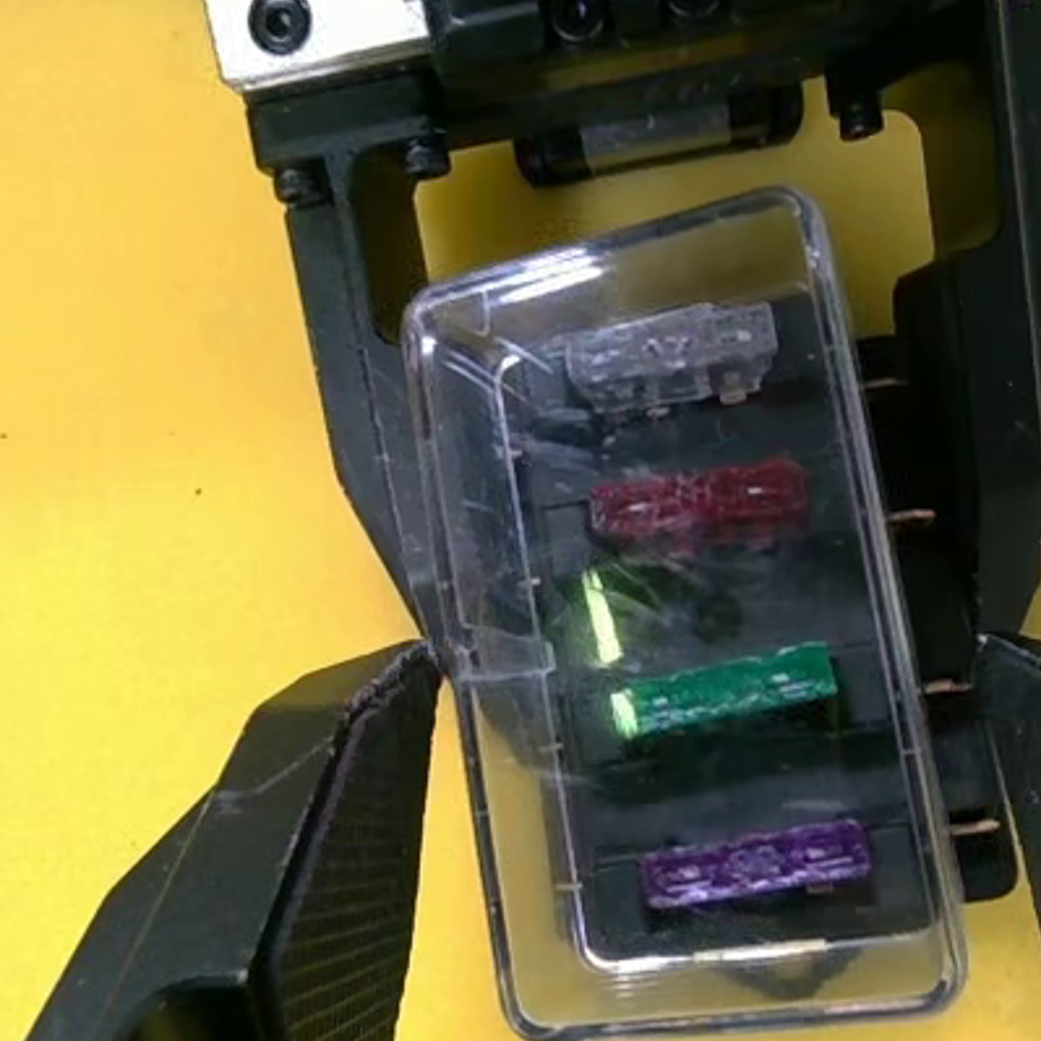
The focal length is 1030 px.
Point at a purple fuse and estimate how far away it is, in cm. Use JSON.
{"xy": [823, 854], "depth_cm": 9.4}
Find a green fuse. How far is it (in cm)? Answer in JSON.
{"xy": [760, 684], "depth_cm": 9.6}
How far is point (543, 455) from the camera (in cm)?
10.2
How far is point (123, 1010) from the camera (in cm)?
5.8
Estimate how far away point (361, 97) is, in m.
0.10
